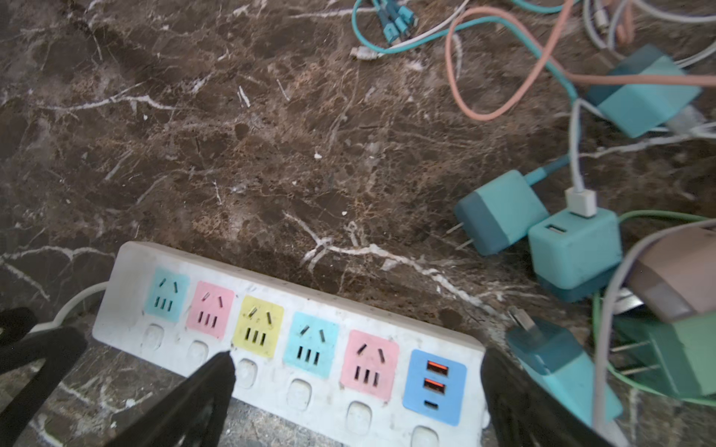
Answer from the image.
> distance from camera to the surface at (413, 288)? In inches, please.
7.7 inches.
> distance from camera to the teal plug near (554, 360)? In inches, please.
5.5 inches.
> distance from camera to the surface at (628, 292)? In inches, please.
6.2 inches.
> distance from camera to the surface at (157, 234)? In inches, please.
9.7 inches.
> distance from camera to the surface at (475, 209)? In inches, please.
6.7 inches.
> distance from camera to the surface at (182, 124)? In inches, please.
10.3 inches.
